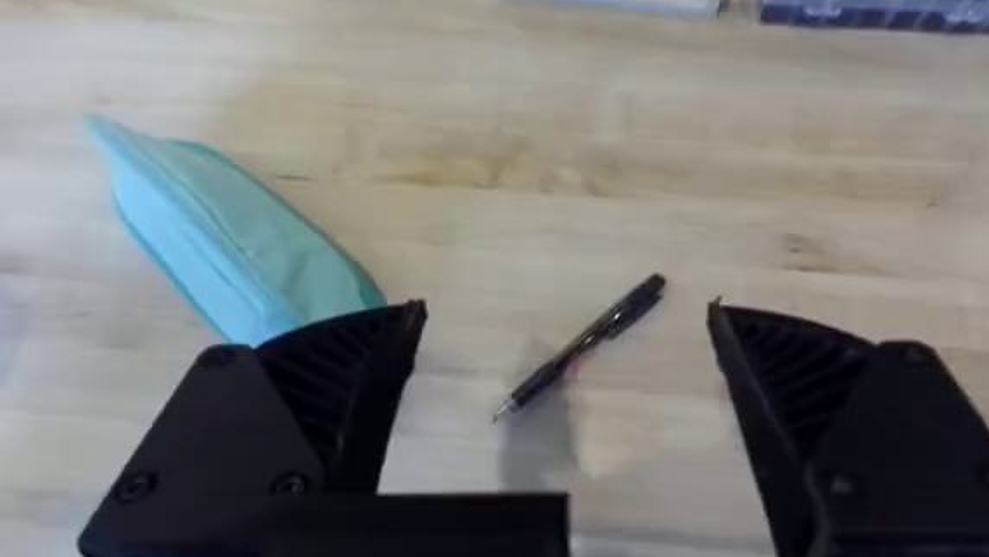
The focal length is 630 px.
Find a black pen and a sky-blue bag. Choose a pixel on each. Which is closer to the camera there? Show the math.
Black pen: at (631, 308), depth ~ 41.5 cm
Sky-blue bag: at (255, 267), depth ~ 34.5 cm
Depths: 34.5 < 41.5
Answer: sky-blue bag
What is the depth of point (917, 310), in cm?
41.8
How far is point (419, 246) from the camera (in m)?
0.45
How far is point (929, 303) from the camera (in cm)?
41.9
